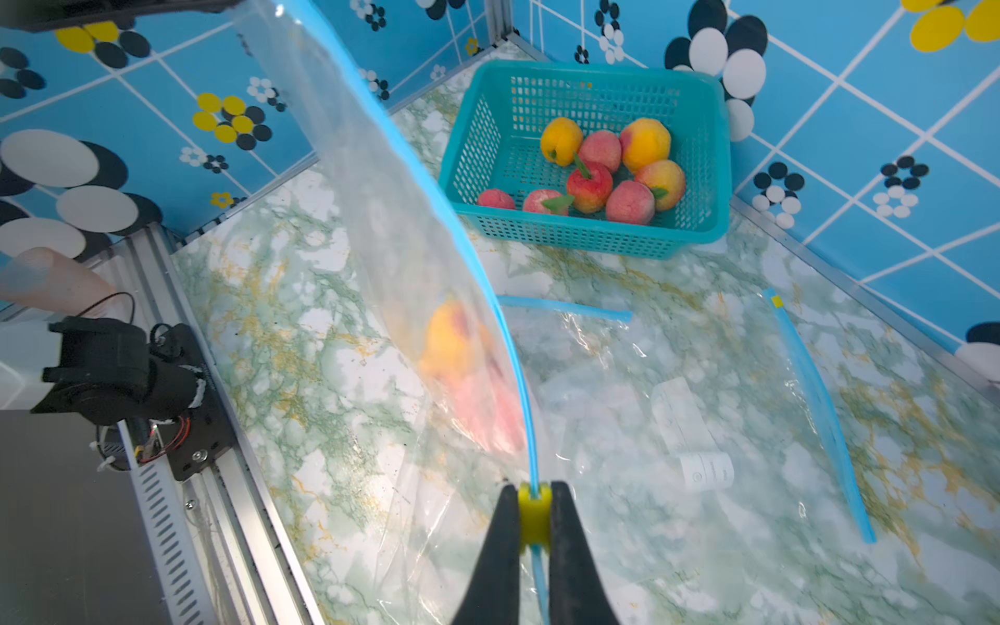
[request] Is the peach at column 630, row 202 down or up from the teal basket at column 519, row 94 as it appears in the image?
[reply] down
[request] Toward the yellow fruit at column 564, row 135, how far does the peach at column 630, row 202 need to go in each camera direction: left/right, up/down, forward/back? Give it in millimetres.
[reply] left by 77 mm, up by 113 mm, forward by 69 mm
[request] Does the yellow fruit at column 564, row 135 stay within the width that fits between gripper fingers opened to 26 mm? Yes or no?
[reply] no
